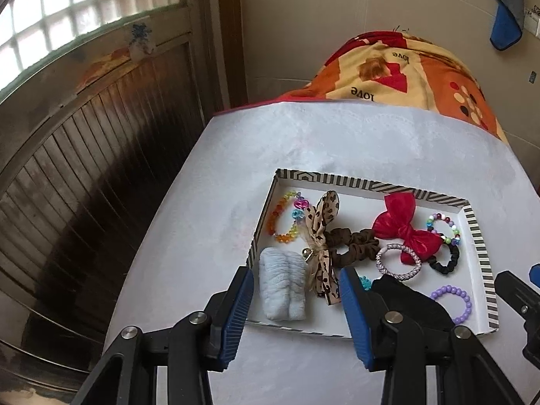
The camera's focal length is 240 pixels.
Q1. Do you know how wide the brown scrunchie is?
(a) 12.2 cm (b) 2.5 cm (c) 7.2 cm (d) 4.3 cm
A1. d

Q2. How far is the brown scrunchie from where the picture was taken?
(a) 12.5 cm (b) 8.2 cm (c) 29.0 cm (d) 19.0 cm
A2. c

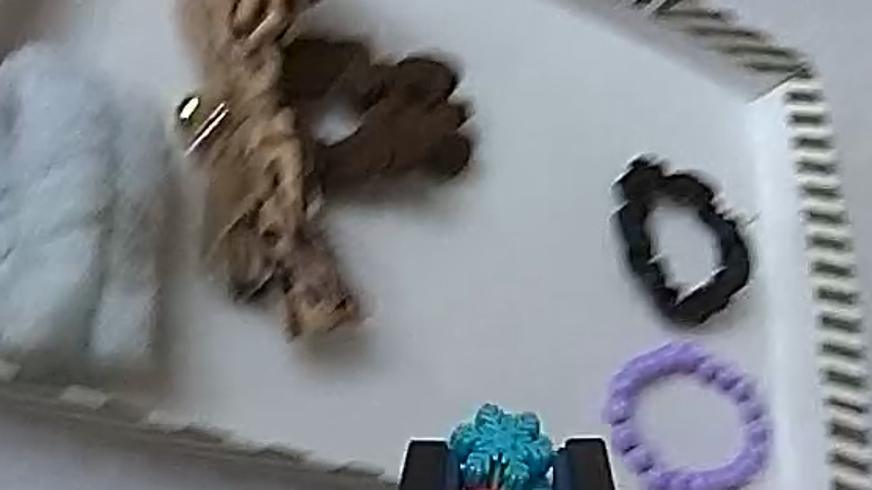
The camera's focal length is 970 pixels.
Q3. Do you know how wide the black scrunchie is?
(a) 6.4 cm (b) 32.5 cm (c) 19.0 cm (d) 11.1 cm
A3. a

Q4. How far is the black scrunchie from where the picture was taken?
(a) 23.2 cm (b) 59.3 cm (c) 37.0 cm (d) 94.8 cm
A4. c

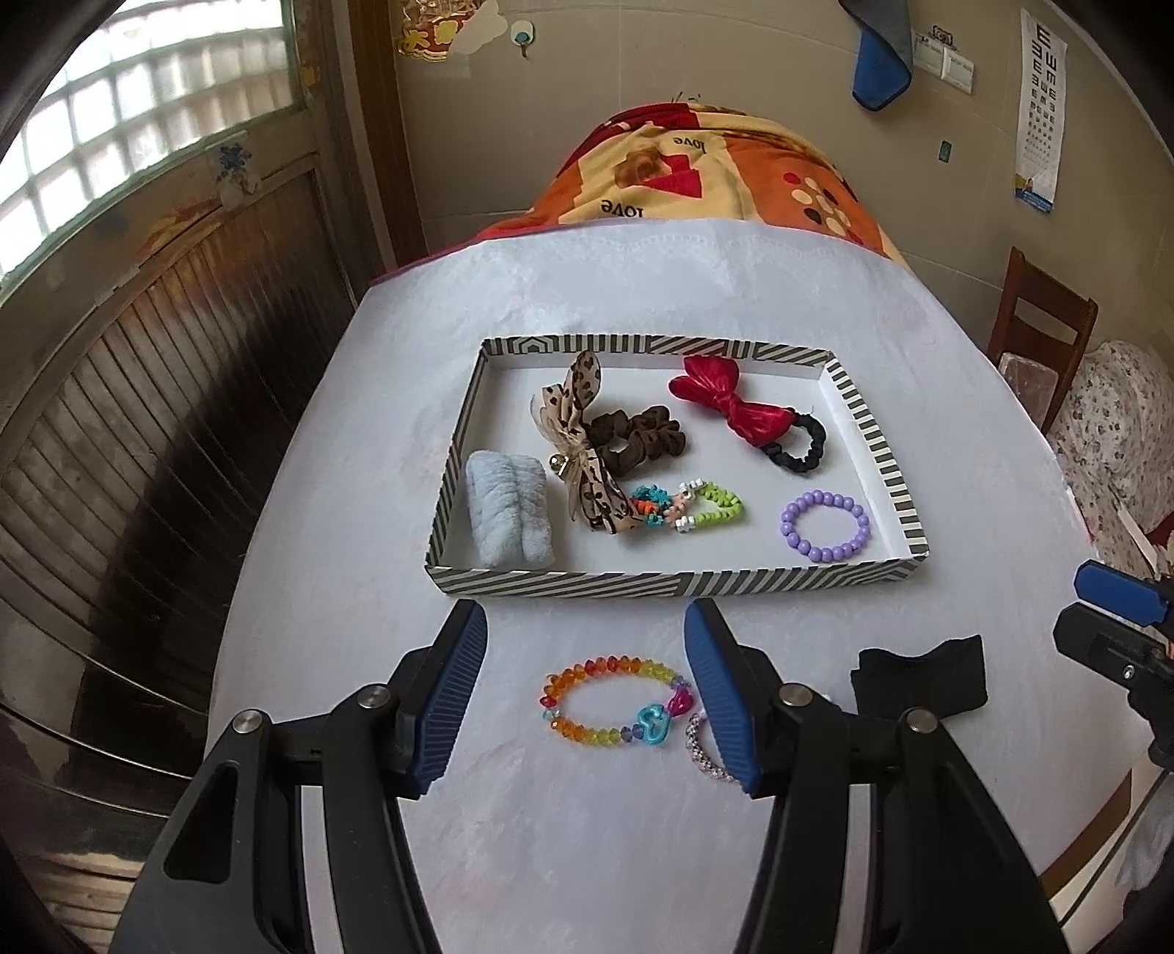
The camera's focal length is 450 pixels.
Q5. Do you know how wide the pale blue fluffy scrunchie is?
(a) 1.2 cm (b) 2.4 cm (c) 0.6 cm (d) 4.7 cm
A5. d

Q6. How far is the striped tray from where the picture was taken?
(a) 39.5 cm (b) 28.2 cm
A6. a

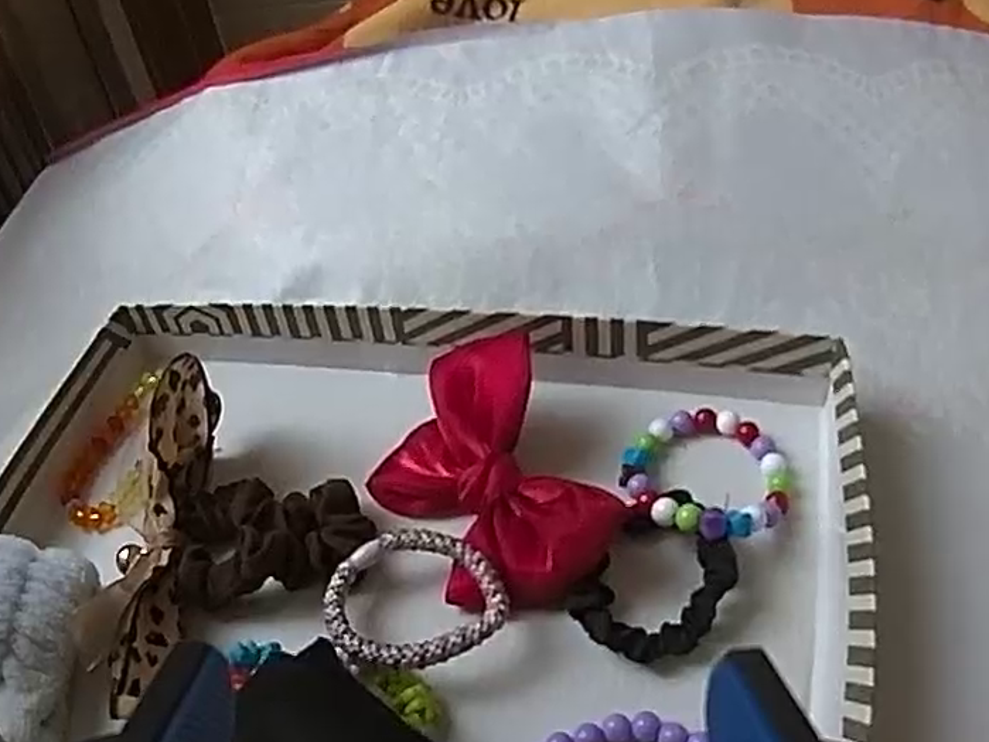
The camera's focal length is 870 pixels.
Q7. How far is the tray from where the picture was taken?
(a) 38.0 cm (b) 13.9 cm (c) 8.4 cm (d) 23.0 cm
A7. a

